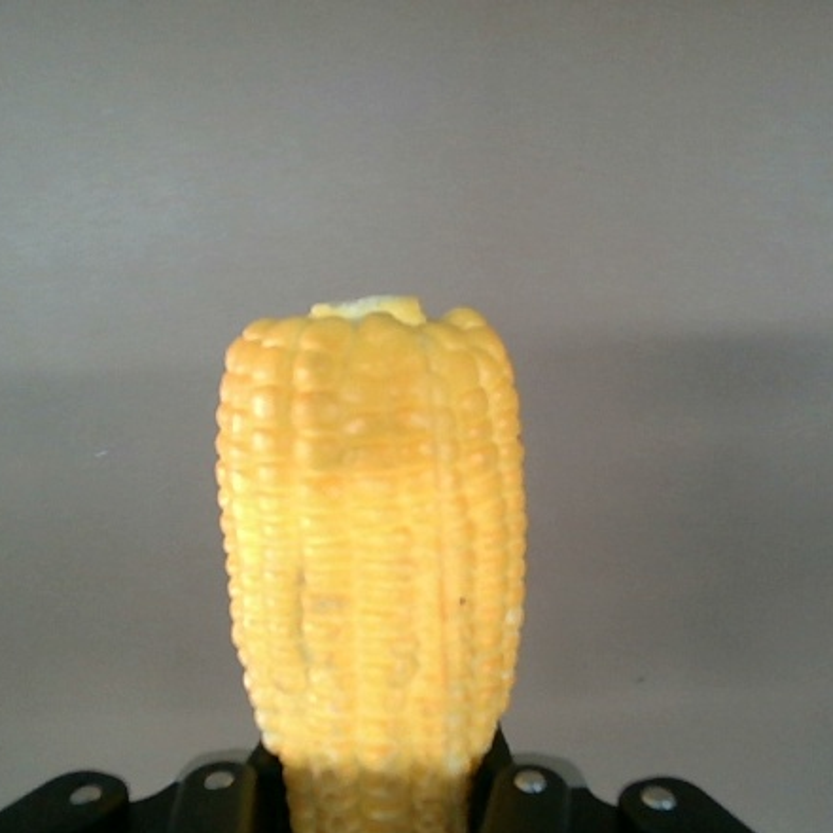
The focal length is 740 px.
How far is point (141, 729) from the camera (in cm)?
37.0
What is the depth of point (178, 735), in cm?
37.0
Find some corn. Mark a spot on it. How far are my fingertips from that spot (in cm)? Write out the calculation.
Where the fingertips would meet: at (397, 724), depth ≈ 16.4 cm
Corn: at (372, 493), depth ≈ 10.4 cm
Forward = object depth - fingertip depth = 10.4 - 16.4 = -6.0 cm
Right of the fingertips ≈ 0.0 cm
Down from the fingertips ≈ -5.5 cm
Straight-line distance = sqrt(forward^2 + right^2 + down^2) = sqrt((-6.0)^2 + 0.0^2 + (-5.5)^2) = 8.1 cm
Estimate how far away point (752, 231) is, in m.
0.303
